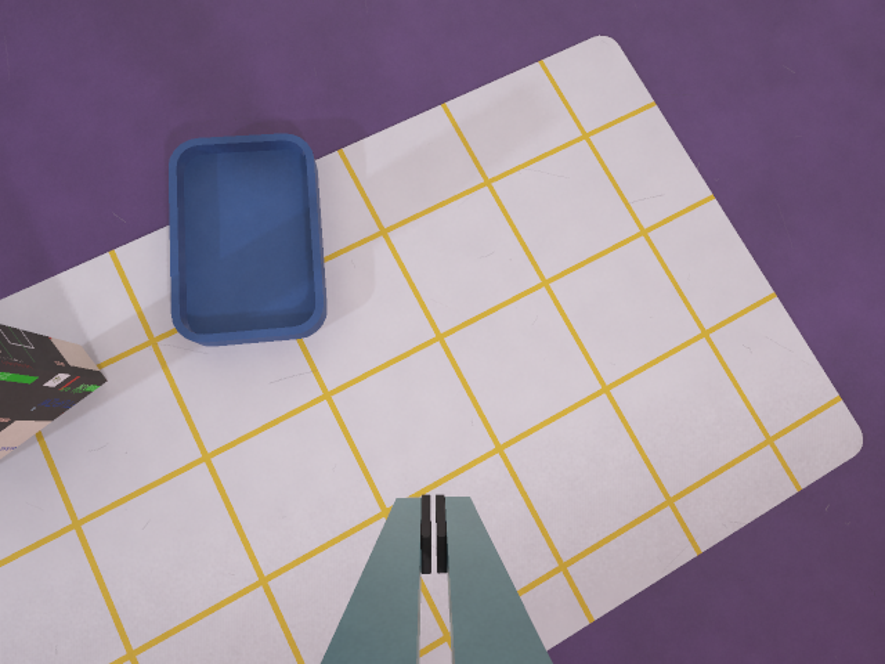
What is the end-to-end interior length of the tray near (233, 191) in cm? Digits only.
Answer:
8.5
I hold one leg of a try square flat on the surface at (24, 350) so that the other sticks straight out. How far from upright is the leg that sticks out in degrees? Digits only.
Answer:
90
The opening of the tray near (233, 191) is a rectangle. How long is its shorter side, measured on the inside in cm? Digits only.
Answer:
5.6
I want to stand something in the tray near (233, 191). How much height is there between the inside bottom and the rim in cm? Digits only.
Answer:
0.8
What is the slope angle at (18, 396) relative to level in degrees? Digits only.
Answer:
90
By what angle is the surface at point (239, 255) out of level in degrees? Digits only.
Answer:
0
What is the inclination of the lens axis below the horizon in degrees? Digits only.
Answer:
79
